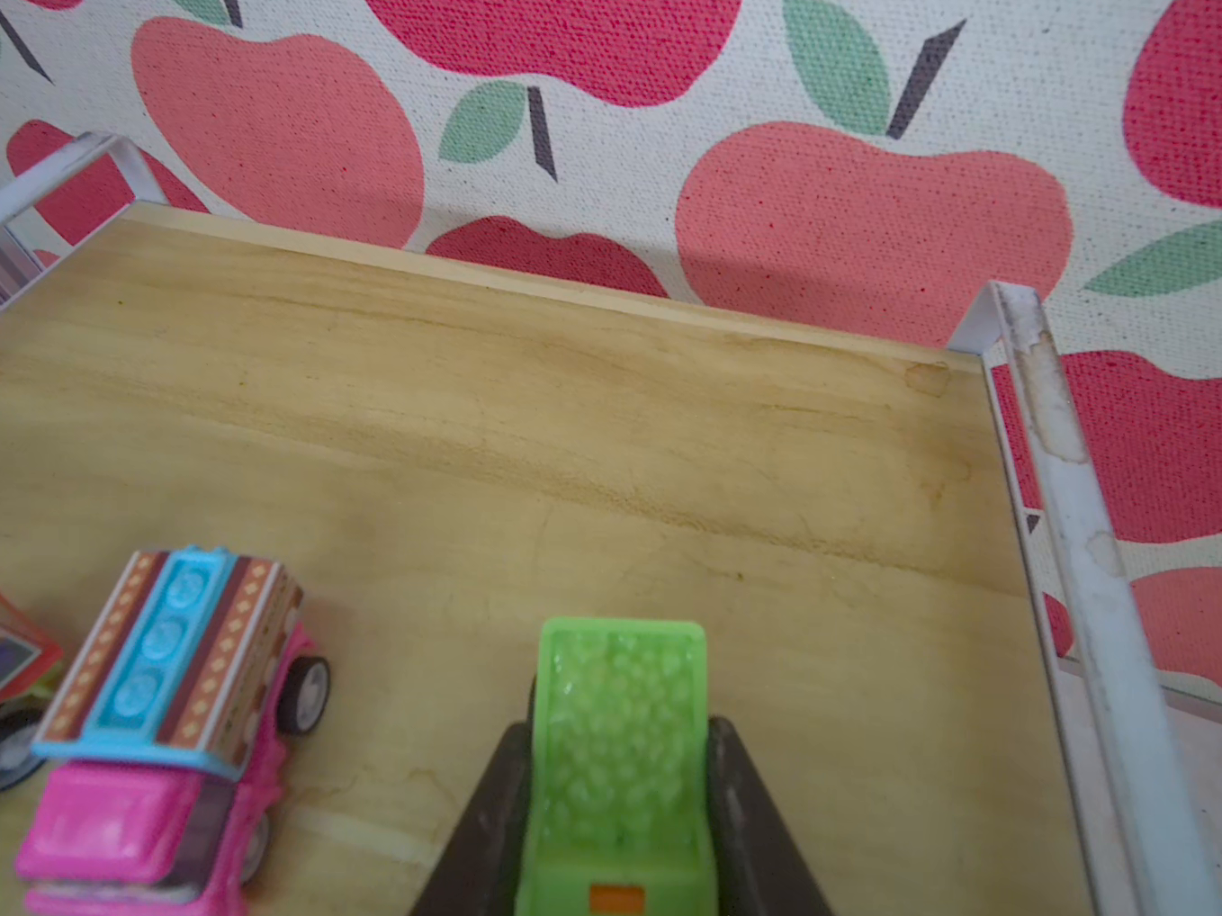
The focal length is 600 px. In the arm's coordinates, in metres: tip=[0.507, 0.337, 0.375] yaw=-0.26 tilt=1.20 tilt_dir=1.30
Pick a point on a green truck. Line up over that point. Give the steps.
Green truck: pixel (616, 801)
Going straight down, the gripper lands at: (613, 757)
Error right in the image ≈ 0.000 m
Error up in the image ≈ -0.008 m
Image right, in the arm's axes = (cos(yaw), sin(yaw)) = (cos(-0.26), sin(-0.26)) = (0.966, -0.257)
Image up, in the arm's axes = (-sin(yaw), cos(yaw)) = (0.257, 0.966)
Move = error right × image right + error up × image up = 0.000 × (0.966, -0.257) + (-0.008) × (0.257, 0.966) = (-0.002, -0.008) m
Target = tip + move = (0.507, 0.337) + (-0.002, -0.008) = (0.505, 0.329) m
Length of the move = √((-0.002)² + (-0.008)²) = 0.008 m
Lined up already (within 0.02 m)? 0.008 < 0.02, so yes
